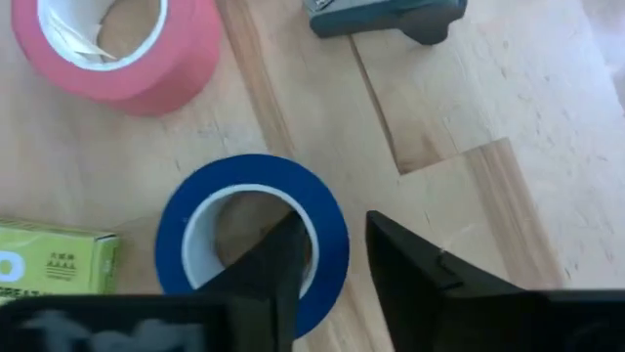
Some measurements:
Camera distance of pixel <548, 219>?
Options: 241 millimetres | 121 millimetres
121 millimetres
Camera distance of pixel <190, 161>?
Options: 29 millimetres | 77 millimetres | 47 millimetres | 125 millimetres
125 millimetres
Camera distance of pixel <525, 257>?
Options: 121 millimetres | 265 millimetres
121 millimetres
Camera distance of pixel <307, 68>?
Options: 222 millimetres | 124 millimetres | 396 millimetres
124 millimetres
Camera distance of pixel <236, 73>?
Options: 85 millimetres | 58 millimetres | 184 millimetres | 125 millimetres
125 millimetres
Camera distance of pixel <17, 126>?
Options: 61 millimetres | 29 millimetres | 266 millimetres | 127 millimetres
127 millimetres
